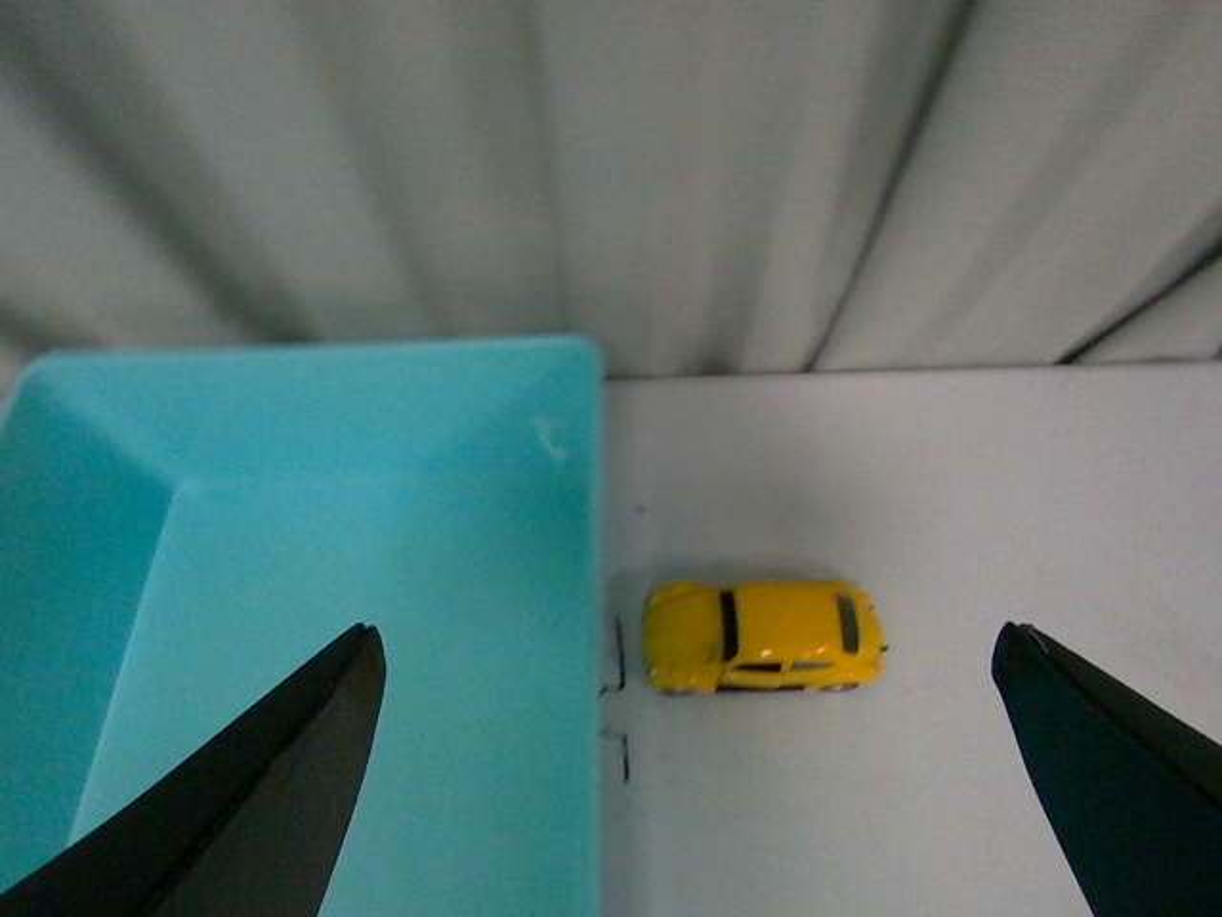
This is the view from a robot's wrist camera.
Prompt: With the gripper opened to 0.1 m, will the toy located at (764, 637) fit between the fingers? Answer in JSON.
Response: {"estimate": true}

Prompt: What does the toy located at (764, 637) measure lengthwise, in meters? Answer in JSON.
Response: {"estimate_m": 0.10}

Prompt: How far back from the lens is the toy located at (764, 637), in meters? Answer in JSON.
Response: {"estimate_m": 0.31}

